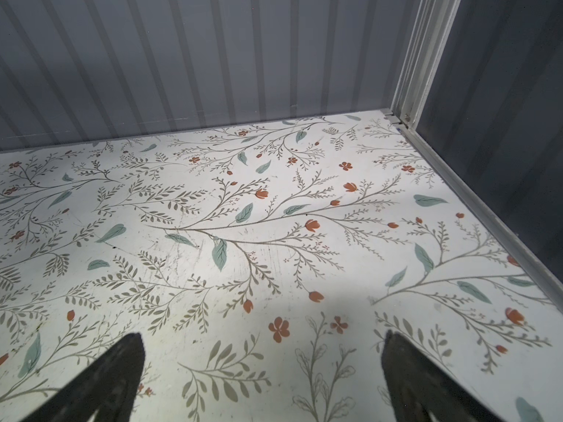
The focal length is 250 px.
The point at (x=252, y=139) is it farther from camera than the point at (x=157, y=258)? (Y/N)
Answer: Y
